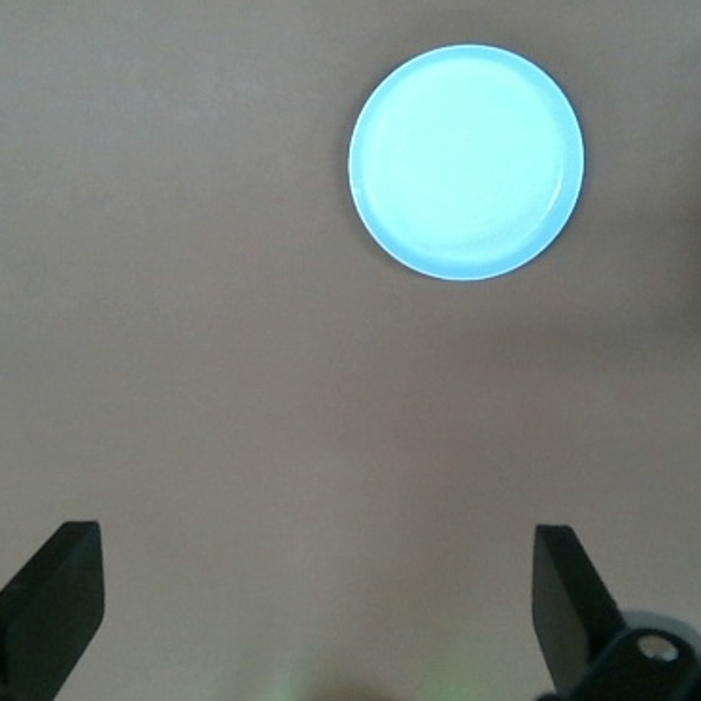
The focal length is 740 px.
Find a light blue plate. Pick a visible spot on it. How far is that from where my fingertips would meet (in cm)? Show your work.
Where the fingertips would meet: at (317, 566), depth ≈ 16.4 cm
Light blue plate: at (467, 144), depth ≈ 59.1 cm
Forward = object depth − fingertip depth = 59.1 − 16.4 = 42.7 cm
Right of the fingertips ≈ 9.5 cm
Down from the fingertips ≈ -17.9 cm
Straight-line distance = √(forward² + right² + down²) = √(42.7² + 9.5² + (-17.9)²) = 47.3 cm
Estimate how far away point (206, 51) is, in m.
0.596
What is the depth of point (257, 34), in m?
0.591
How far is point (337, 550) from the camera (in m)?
0.683
